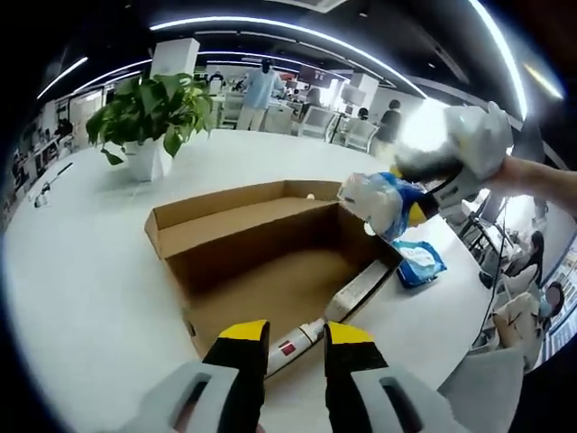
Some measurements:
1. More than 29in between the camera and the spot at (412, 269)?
No
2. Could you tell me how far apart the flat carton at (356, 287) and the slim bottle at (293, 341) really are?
It comes to 10.5cm.
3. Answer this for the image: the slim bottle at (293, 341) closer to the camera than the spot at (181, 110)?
Yes
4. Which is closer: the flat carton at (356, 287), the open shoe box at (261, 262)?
The flat carton, it seems.
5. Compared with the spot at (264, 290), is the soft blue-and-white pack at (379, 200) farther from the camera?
No
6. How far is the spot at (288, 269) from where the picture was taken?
Estimated at 30.5cm.
